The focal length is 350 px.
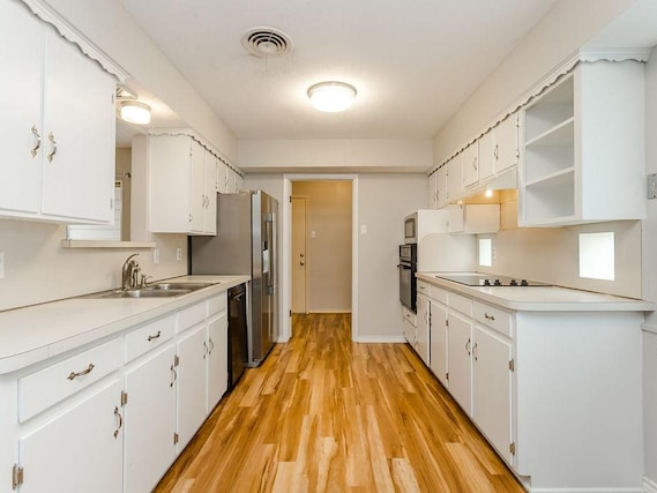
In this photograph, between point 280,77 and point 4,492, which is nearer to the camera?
point 4,492

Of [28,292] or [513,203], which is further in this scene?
[513,203]

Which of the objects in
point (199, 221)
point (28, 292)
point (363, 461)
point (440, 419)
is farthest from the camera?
point (199, 221)

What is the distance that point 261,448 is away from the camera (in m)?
2.03

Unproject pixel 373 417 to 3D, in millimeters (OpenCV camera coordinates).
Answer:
(311, 1179, 2405)

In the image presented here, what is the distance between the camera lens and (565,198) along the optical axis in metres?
2.19

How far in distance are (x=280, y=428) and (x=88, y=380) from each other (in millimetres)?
1378

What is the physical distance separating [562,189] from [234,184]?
316 cm

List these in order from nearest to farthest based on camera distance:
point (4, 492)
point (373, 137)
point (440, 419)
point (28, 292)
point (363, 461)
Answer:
1. point (4, 492)
2. point (28, 292)
3. point (363, 461)
4. point (440, 419)
5. point (373, 137)

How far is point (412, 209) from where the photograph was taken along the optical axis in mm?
4452

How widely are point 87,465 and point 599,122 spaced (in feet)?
8.32

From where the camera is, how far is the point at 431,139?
4072 mm

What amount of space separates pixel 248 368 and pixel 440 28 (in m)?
3.15

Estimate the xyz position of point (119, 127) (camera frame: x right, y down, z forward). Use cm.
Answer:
(-143, -81, 241)

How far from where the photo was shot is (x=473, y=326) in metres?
2.20

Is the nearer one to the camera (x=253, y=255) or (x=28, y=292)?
(x=28, y=292)

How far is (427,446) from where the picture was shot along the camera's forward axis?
205cm

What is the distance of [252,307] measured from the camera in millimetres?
3396

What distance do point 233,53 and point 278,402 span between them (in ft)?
8.13

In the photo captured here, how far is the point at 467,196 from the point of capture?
280cm

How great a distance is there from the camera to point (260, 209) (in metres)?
3.44

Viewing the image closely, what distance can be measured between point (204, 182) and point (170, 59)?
98 cm

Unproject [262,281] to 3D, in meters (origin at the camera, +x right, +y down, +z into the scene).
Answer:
(-0.68, 0.36, 3.59)
